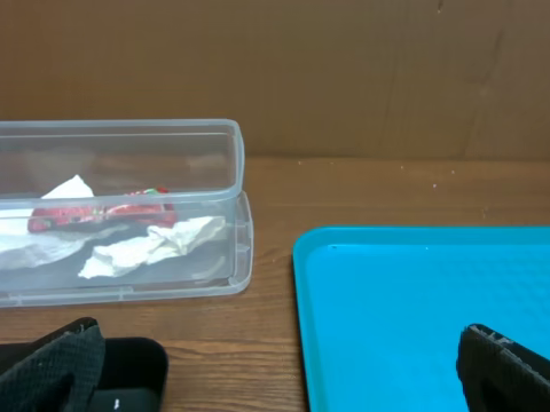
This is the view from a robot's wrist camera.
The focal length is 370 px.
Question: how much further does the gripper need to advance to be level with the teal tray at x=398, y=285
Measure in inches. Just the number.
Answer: 8.4

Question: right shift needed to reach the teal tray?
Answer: Yep

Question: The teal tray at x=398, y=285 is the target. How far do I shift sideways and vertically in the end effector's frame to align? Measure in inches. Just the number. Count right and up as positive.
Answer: 4.2, -5.9

